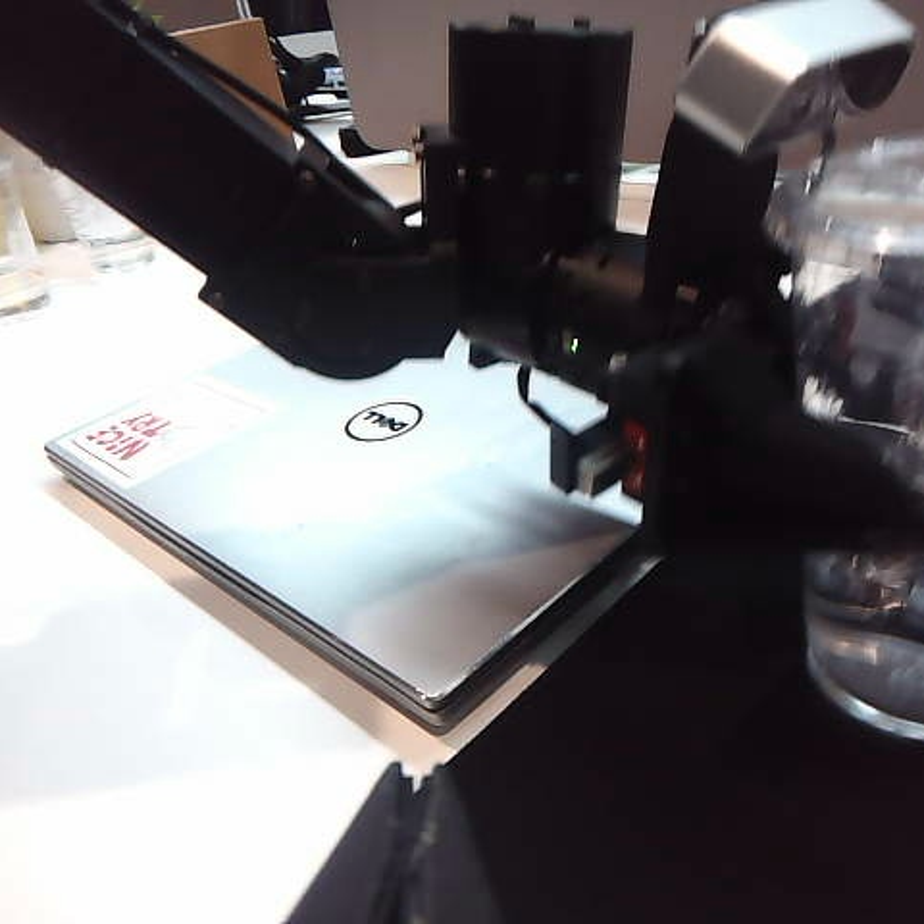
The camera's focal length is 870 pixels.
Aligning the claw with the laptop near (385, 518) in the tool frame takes 1.8 inches to the left and 5.2 inches down.
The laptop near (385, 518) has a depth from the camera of 14.5 inches.
